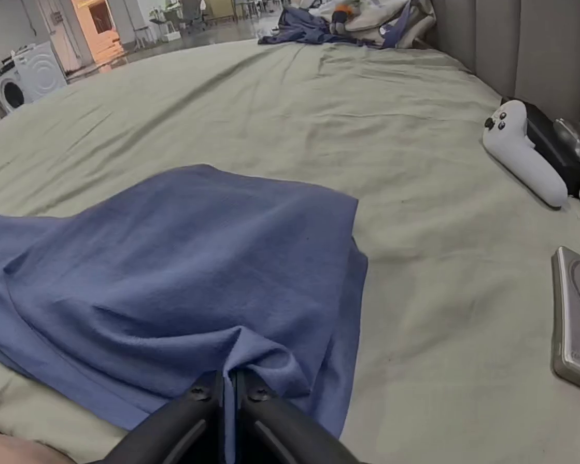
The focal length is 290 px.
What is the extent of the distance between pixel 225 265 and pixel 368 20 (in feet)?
2.645

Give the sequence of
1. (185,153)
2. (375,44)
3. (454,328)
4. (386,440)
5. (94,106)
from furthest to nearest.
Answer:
(375,44), (94,106), (185,153), (454,328), (386,440)

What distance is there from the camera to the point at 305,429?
0.221 ft

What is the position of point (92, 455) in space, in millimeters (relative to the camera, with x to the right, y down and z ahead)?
(-90, 109, 91)

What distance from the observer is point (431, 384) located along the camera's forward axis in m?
0.120

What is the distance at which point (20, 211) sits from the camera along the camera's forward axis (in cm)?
24.9

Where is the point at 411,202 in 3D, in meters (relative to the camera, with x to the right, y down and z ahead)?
(0.091, -0.022, 0.212)

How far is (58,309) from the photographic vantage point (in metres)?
0.127

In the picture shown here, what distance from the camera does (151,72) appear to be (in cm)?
67.3

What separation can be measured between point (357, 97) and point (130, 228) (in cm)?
32.7

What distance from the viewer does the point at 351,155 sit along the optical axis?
0.261 metres

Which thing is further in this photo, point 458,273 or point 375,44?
point 375,44

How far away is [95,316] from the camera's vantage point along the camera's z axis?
12.2 cm

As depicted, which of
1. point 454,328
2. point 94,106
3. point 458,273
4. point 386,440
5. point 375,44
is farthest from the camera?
point 375,44

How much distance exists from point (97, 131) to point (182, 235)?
0.379 m

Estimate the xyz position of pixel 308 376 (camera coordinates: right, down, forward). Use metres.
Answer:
(0.010, 0.061, 0.116)

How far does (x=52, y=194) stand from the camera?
264 mm

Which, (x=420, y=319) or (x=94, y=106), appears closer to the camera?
(x=420, y=319)

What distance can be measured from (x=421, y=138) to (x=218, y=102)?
273 millimetres

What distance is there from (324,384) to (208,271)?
0.244ft

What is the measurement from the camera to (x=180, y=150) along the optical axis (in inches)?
11.64

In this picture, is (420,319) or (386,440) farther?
(420,319)

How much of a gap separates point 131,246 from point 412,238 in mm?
176
